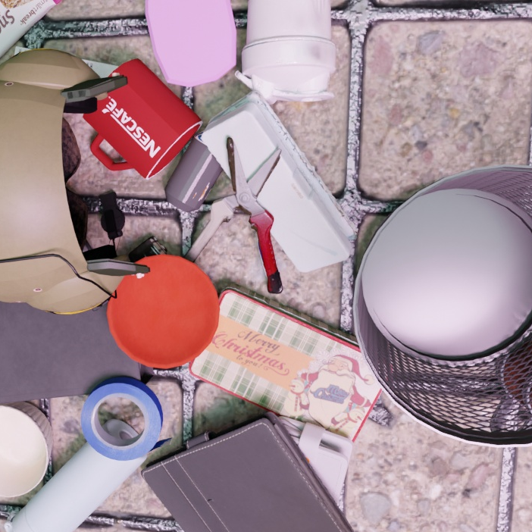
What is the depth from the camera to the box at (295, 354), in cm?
78.2
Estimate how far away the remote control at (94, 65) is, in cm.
79.3
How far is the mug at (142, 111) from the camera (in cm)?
75.9
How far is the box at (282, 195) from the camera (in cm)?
72.3
